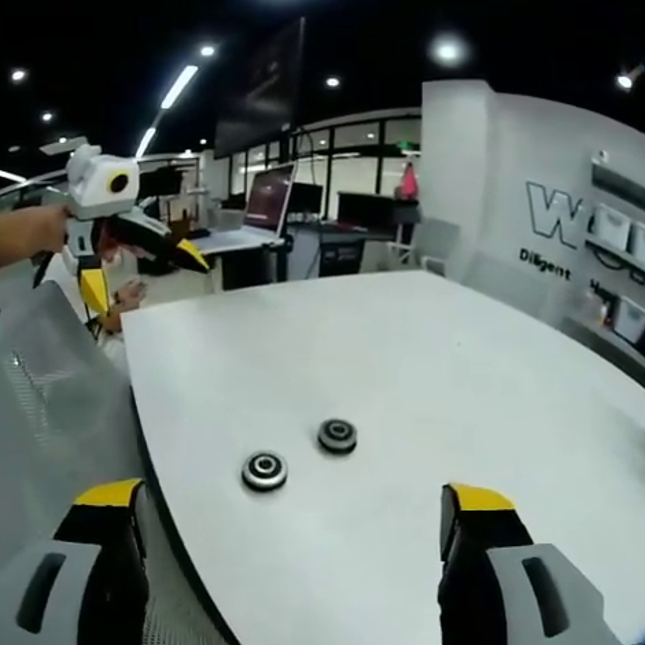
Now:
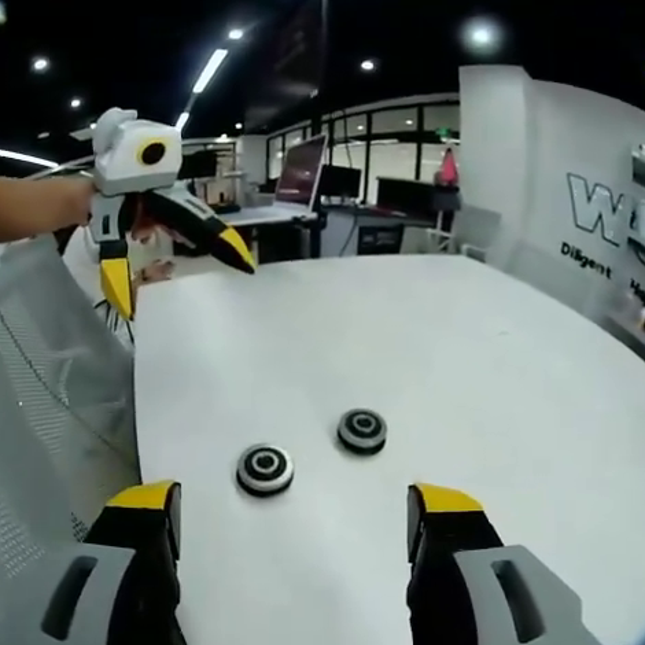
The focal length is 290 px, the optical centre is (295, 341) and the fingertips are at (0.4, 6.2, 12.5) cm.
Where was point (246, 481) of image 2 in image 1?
[251, 480]
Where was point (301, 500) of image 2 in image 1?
[294, 492]
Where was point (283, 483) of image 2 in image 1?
[280, 481]
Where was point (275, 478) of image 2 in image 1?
[274, 477]
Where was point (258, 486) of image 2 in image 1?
[261, 484]
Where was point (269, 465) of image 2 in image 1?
[268, 467]
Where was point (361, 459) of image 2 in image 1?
[338, 458]
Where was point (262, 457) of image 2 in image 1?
[263, 461]
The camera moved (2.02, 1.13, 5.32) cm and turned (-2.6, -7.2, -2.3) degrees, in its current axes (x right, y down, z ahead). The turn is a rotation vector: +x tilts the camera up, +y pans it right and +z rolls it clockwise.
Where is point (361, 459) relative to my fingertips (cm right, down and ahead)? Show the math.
In image 1: (338, 458)
Lens distortion: too large to triangulate
Depth ≈ 22.6 cm
Right of the camera ≈ 5.6 cm
Down from the camera ≈ 9.9 cm
From the fingertips = (right, down, depth) − fingertips = (5.6, 9.9, 22.6) − (0.4, 6.2, 12.5) = (5.2, 3.7, 10.1) cm
Between the fingers? no
